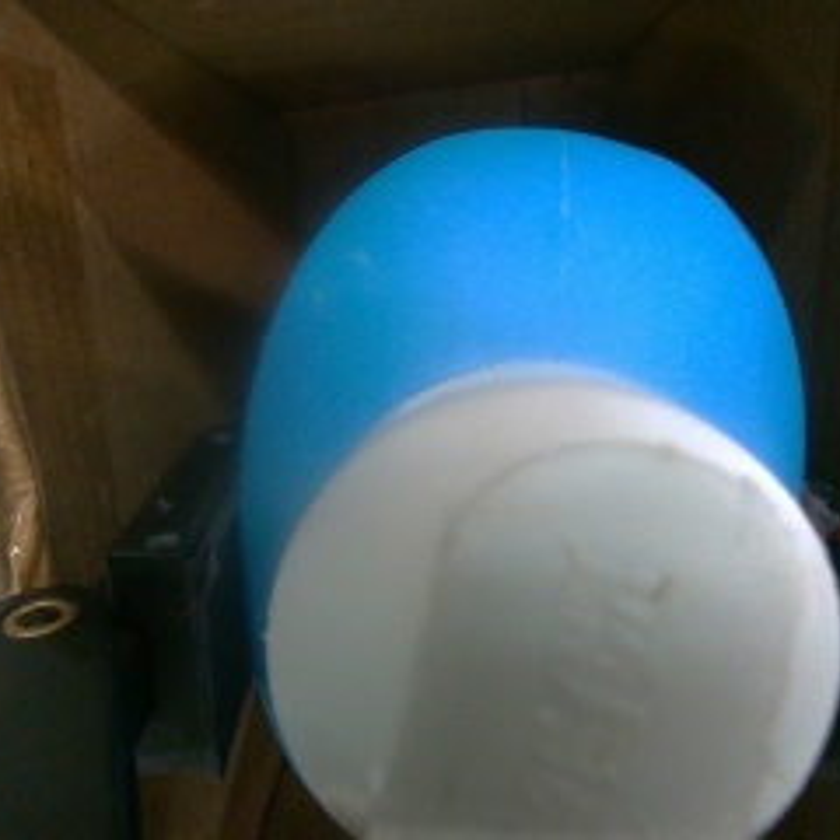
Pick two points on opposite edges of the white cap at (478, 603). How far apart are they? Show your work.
Physical size ≈ 4.3 cm
Edges: (271, 603), (838, 603)
Size in the image = 838 − 271 = 567 px
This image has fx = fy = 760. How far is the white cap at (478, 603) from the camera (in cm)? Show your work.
Depth = focal length × physical size / size in the image = 760 × 4.3 / 567 = 5.8 cm
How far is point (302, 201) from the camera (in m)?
0.23
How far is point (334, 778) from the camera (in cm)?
6.1
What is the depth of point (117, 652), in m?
0.07
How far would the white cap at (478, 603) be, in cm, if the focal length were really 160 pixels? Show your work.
Depth = focal length × physical size / size in the image = 160 × 4.3 / 567 = 1.2 cm
